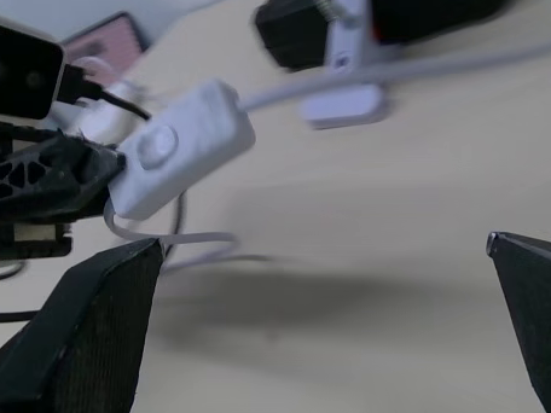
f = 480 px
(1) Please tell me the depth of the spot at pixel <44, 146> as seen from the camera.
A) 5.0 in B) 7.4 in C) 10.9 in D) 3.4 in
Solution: B)
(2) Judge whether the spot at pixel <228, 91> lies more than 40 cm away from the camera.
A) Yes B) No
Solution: B)
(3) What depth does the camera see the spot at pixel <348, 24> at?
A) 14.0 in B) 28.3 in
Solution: A)
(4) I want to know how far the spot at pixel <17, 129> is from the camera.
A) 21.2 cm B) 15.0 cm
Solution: A)
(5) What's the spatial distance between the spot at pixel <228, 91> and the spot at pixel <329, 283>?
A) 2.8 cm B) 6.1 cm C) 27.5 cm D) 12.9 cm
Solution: D)
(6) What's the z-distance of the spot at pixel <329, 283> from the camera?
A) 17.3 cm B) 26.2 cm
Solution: B)
